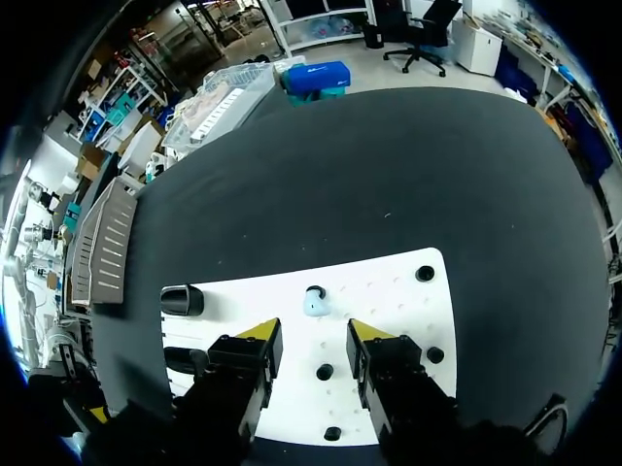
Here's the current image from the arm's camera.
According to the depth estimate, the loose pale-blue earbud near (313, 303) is 118 mm from the camera.
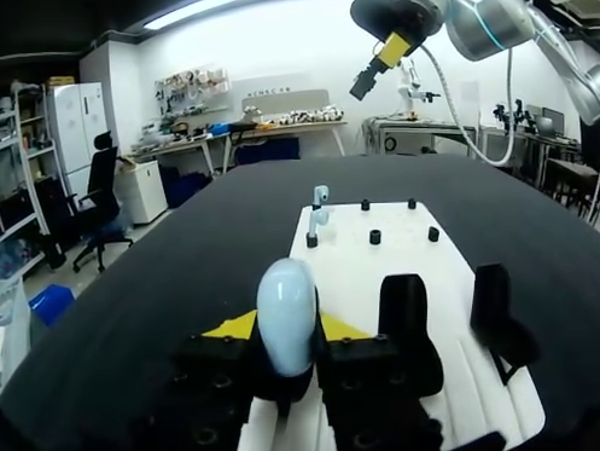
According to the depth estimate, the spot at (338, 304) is 172 mm from the camera.
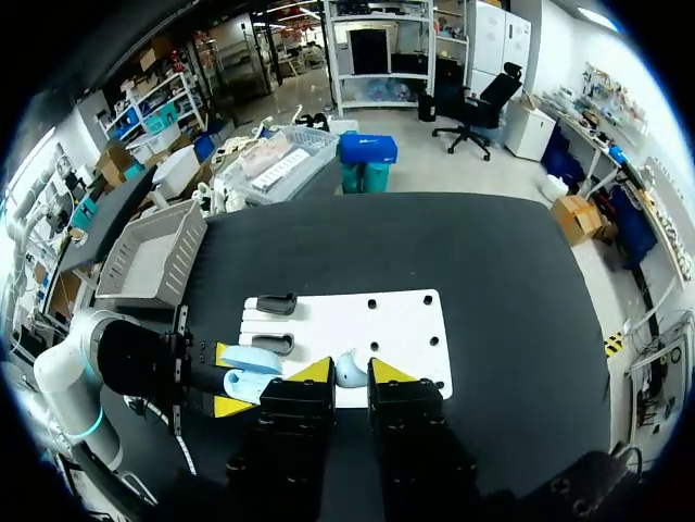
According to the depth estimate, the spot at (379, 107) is 2611 mm from the camera.
